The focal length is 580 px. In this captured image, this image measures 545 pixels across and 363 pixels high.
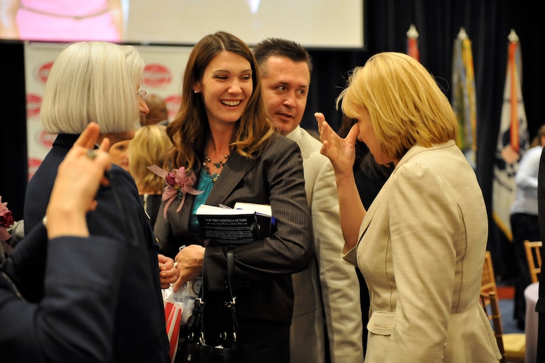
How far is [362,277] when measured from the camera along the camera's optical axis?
2.39 m

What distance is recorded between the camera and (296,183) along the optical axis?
192 cm

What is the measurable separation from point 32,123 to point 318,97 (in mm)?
2718

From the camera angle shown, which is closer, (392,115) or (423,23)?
(392,115)

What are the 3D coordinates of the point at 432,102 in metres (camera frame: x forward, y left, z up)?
(1.60, -0.44, 0.22)

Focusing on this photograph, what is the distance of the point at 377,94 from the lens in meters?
1.64

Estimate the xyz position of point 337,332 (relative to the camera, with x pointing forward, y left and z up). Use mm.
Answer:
(2113, -236, -552)

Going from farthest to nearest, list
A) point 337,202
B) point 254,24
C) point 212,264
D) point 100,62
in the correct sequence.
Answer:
point 254,24 > point 337,202 > point 212,264 > point 100,62

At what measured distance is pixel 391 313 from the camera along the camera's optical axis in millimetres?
1572

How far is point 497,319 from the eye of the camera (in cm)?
299

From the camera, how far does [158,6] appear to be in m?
5.20

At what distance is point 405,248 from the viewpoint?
1.45m

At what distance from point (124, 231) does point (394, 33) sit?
5371mm

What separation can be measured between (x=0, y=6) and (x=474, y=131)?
15.6 ft

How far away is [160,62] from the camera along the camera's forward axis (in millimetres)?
5129

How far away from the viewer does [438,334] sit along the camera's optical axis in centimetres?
143

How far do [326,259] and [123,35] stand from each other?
3.69 m

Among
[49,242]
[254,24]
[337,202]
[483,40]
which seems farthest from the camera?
[483,40]

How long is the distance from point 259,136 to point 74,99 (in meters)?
0.81

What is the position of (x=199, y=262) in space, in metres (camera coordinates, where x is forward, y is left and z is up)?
(1.88, 0.24, -0.26)

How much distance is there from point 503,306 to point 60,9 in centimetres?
507

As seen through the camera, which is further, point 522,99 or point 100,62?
point 522,99

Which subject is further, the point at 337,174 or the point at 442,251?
the point at 337,174
